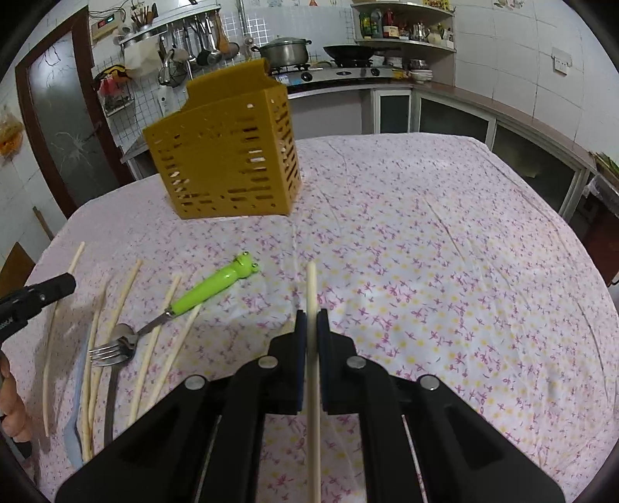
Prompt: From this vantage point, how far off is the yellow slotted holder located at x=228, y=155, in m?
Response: 0.206 m

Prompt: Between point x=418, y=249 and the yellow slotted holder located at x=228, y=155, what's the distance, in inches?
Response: 7.7 in

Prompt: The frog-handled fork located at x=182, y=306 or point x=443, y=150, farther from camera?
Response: point x=443, y=150

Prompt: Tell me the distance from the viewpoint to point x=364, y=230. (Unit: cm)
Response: 21.5 cm

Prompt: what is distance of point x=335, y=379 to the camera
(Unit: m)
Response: 0.068 m

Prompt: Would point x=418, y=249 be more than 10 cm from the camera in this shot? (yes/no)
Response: yes

